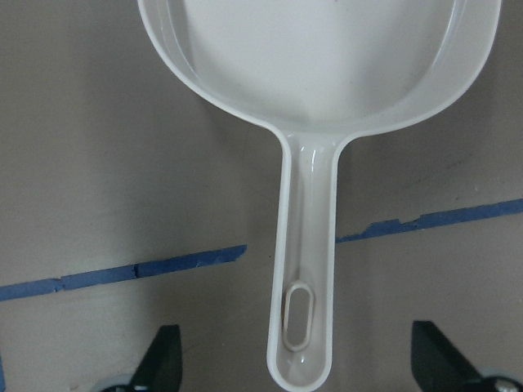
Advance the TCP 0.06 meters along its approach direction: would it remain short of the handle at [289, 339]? No.
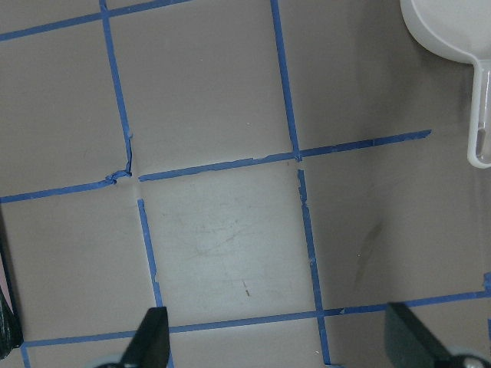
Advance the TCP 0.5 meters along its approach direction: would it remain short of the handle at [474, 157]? No.
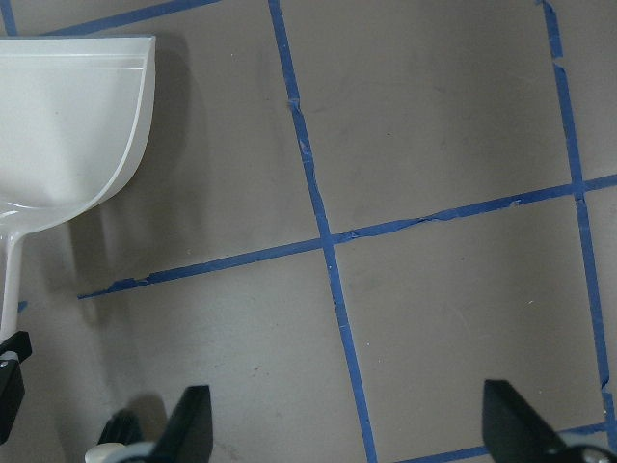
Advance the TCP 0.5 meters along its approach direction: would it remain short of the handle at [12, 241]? No.
